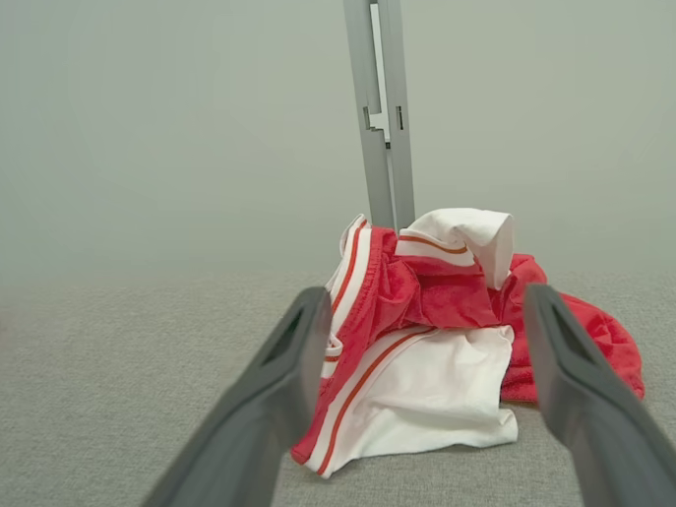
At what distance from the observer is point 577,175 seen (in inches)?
27.55

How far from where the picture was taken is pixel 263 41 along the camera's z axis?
0.762 metres

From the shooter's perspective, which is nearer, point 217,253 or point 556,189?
point 556,189

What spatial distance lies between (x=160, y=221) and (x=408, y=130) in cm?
49.0

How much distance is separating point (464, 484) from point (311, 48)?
0.667 metres

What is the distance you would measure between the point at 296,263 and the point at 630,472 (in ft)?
2.777

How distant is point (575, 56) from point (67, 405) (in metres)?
0.700

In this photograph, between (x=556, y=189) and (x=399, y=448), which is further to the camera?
(x=556, y=189)

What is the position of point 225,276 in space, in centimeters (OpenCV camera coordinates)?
(-12.1, 2.6, 55.8)

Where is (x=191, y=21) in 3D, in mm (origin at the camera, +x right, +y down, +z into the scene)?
(-220, -354, 780)

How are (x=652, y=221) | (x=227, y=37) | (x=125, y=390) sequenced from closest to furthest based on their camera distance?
(x=125, y=390), (x=652, y=221), (x=227, y=37)

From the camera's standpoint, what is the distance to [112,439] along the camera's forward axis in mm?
326

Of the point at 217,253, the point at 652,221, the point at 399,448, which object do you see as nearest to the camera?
the point at 399,448

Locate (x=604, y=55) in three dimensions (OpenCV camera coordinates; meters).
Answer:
(0.368, -0.275, 0.629)

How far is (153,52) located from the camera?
817mm

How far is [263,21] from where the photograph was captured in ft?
2.463

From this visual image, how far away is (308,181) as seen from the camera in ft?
2.725

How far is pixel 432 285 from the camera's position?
1.025ft

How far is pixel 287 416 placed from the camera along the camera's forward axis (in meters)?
0.083

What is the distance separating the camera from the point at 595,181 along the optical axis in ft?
2.277

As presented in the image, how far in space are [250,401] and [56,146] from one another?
100.7cm

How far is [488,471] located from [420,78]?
0.597m

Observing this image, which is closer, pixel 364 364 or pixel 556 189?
pixel 364 364
